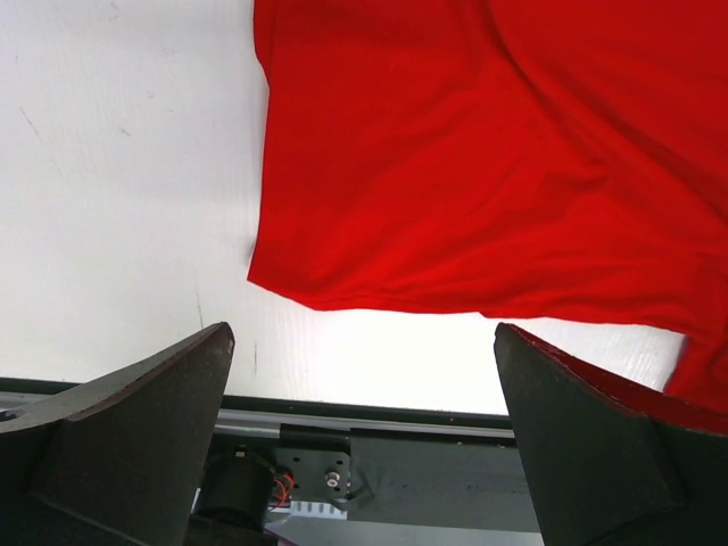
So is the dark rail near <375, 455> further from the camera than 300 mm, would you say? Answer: yes
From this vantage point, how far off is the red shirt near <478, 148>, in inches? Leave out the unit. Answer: 10.7
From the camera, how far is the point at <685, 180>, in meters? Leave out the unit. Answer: 0.276
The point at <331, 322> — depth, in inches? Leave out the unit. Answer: 13.5
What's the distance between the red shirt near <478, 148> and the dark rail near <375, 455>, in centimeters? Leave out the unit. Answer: 28.9
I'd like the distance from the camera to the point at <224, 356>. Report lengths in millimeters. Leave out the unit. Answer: 141
